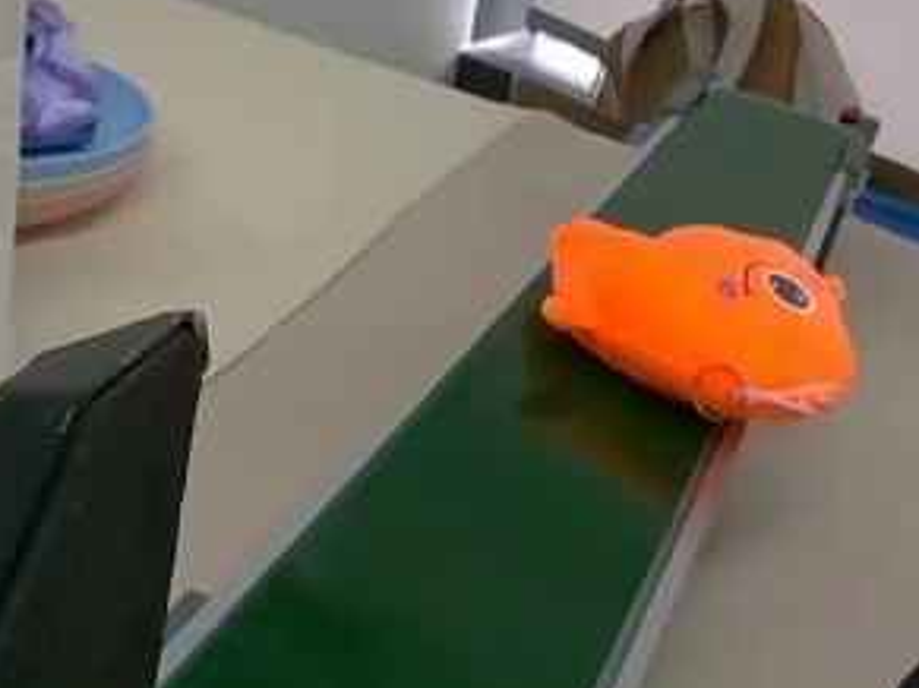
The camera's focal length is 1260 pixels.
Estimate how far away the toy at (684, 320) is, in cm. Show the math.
Real span ~ 9.1 cm
Edges: (544, 311), (846, 332)
Span in pixels = sqrt((846 - 544)**2 + (332 - 311)**2) = 303 px
Distance = focal length * real span / span in pixels = 1260 * 9.1 / 303 = 37.8 cm
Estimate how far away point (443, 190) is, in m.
0.654
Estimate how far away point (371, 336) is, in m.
0.512
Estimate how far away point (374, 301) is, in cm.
53.7
